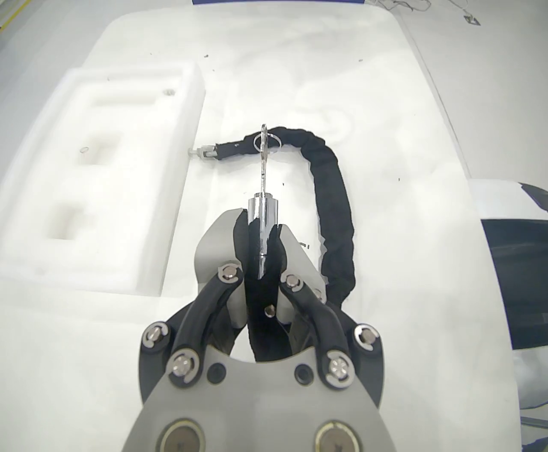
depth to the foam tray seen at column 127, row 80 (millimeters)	276
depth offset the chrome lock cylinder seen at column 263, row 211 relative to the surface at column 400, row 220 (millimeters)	-99
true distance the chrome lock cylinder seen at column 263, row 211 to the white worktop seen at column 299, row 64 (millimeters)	326
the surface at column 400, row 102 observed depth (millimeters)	286
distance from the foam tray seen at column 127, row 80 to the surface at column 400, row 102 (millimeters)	394
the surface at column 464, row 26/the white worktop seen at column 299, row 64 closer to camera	white worktop seen at column 299, row 64
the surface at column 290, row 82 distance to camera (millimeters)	306
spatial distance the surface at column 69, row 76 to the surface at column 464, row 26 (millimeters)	786
